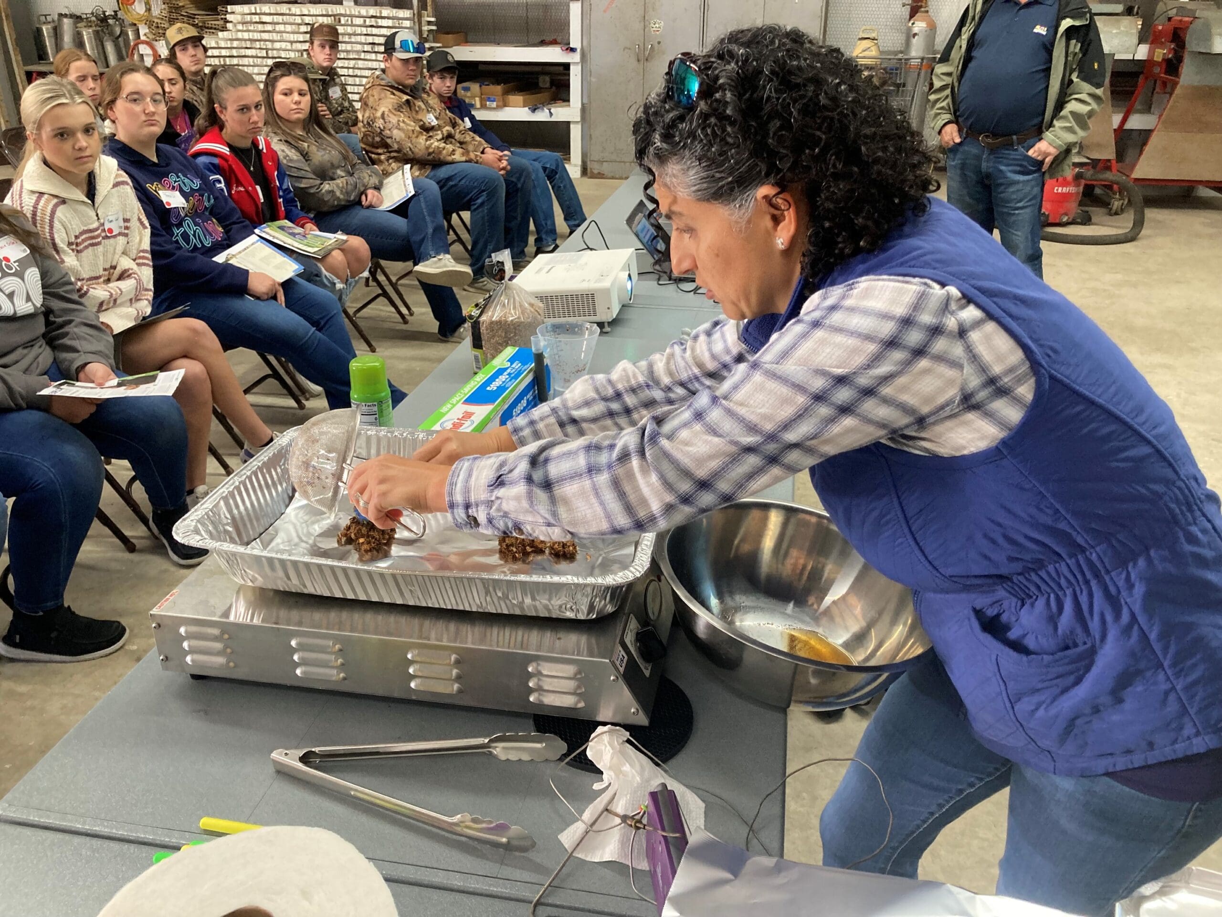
Q1. So how far away from us is the metal tongs at pixel x=411, y=750 in this picture (cm)? Digits only.
A1. 114.8

Q2. So how far away from us is the stainless steel mixing bowl in this picture (cm)? Digits only.
A2. 139.7

Q3. So how far away from us is the paper towel at pixel x=623, y=800 in this picture (cm)? Digits only.
A3. 108.7

Q4. So how far away from us is the spot at pixel x=1009, y=480 in this picture (cm)? Digits only.
A4. 98.0

Q5. So how far away from us is the spot at pixel x=1092, y=726 in this picture (cm)? Digits only.
A5. 103.6

